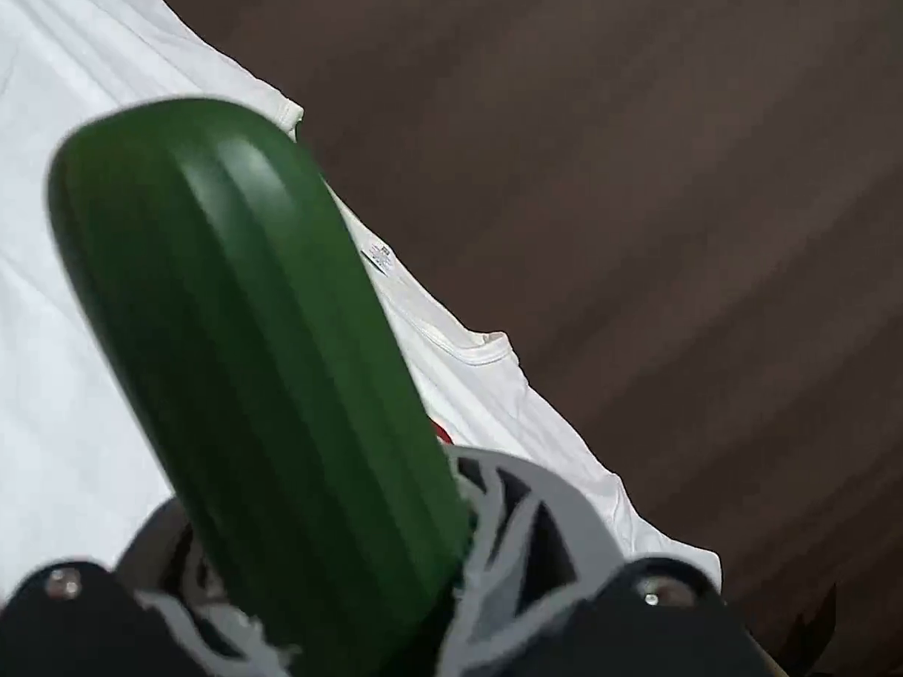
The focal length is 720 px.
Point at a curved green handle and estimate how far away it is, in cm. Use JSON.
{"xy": [227, 297], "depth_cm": 7.5}
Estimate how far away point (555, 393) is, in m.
1.160
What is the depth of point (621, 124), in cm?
104.7
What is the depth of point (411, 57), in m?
1.041
